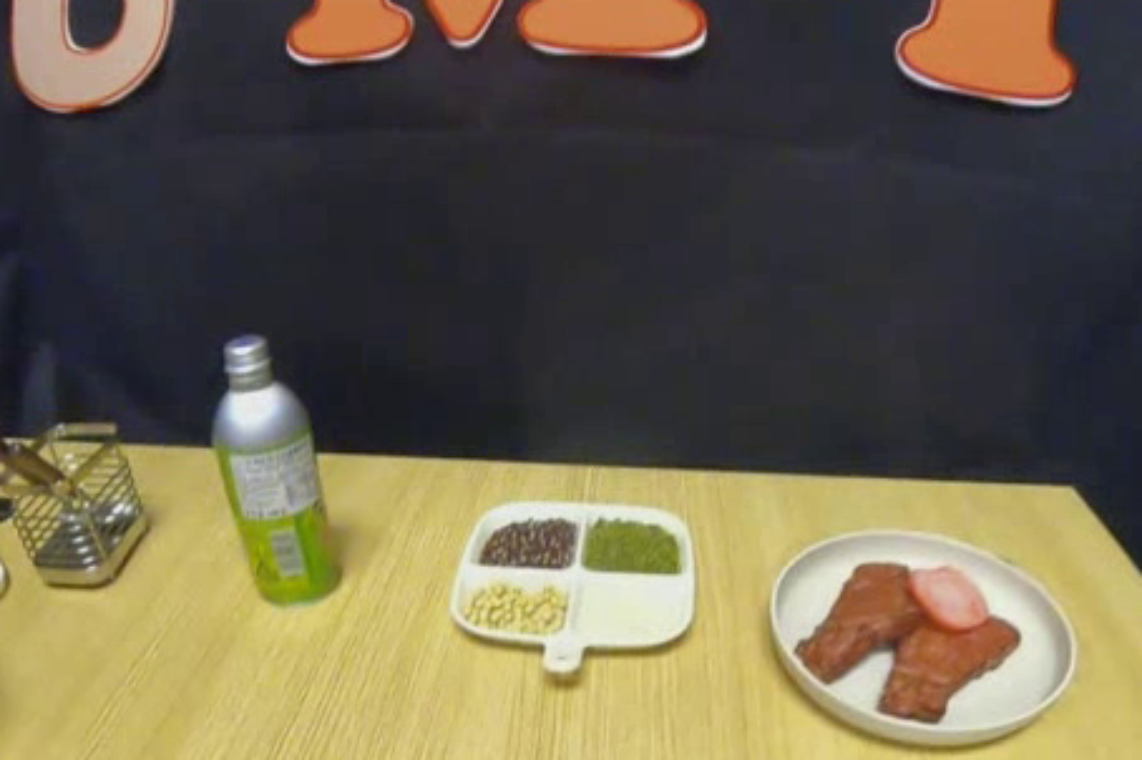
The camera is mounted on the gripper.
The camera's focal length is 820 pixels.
The depth of the green-labelled bottle is 47.0 cm.
The real-world width of the white tray @ [632, 607] is close to 16.6 cm.
The real-world distance between the green-labelled bottle @ [262, 431] and the white tray @ [632, 607] is approximately 27.4 cm.
The camera is separated from the white tray @ [632, 607] by 54.4 cm.
